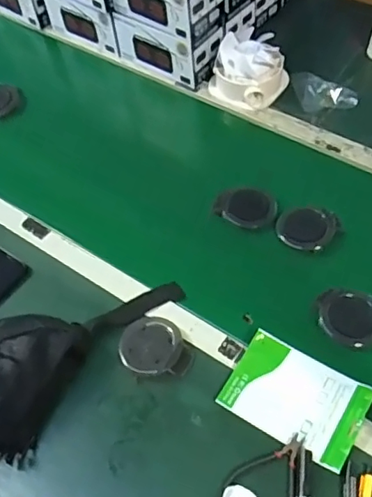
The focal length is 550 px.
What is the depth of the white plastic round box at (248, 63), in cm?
105.0
